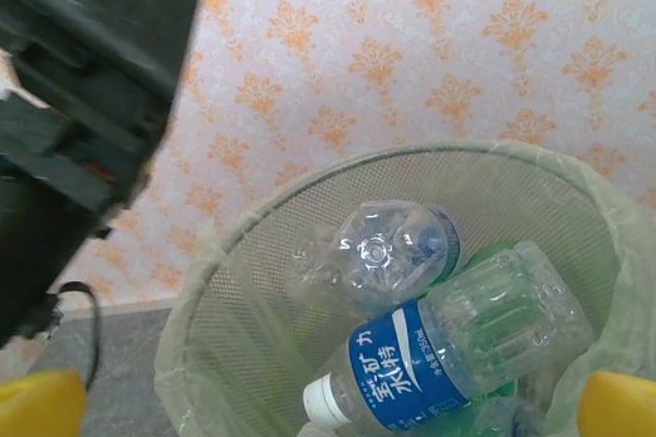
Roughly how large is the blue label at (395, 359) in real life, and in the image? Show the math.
Real span ≈ 5.9 cm
Endpoints: (375, 319), (426, 421)
Span in the image = √((426 − 375)² + (421 − 319)²) = 114 px
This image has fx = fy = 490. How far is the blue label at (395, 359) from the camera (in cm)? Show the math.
Depth = focal length × real span ÷ span in the image = 490 × 5.9 ÷ 114 = 25.4 cm
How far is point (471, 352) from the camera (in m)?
0.24
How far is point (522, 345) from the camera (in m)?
0.24
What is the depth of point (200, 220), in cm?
71.5
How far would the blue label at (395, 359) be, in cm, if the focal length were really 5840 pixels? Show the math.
Depth = focal length × real span ÷ span in the image = 5840 × 5.9 ÷ 114 = 302.2 cm
